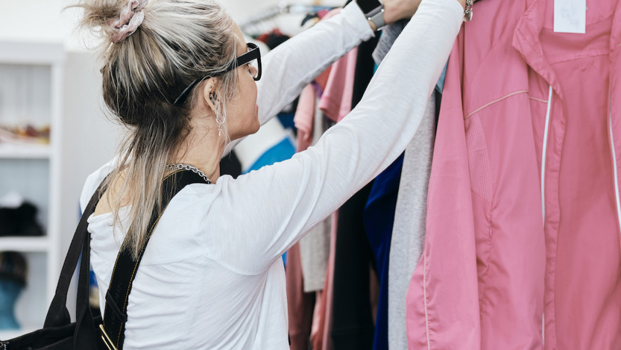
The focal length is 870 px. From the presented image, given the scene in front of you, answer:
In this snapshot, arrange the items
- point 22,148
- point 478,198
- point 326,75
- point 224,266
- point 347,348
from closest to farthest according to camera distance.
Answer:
point 224,266, point 478,198, point 347,348, point 326,75, point 22,148

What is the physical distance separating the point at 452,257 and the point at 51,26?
658cm

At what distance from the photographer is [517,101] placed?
157cm

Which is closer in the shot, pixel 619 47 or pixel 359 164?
pixel 359 164

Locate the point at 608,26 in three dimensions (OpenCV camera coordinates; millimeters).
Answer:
(562, -279, 1635)

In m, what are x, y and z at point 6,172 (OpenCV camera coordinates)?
(-1.26, -0.01, 3.66)

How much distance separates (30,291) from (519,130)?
265 cm

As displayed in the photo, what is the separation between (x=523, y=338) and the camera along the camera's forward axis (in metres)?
1.49

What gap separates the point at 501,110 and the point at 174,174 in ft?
2.08

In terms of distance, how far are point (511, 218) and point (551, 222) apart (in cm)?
10

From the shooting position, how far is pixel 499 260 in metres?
1.52

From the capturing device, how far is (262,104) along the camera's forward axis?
68.4 inches

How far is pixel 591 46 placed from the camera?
1.64m

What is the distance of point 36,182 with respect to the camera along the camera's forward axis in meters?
3.68

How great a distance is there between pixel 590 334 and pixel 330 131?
0.67 metres

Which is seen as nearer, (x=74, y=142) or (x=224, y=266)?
(x=224, y=266)

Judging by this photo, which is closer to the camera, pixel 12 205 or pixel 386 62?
pixel 386 62

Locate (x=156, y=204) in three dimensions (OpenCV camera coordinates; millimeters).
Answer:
(-219, 42, 1246)

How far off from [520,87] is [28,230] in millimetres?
2537

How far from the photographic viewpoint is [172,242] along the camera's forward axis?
121 centimetres

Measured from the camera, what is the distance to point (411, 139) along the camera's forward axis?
4.90 feet

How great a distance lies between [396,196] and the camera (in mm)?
1740

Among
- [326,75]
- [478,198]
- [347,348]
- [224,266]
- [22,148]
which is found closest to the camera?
[224,266]
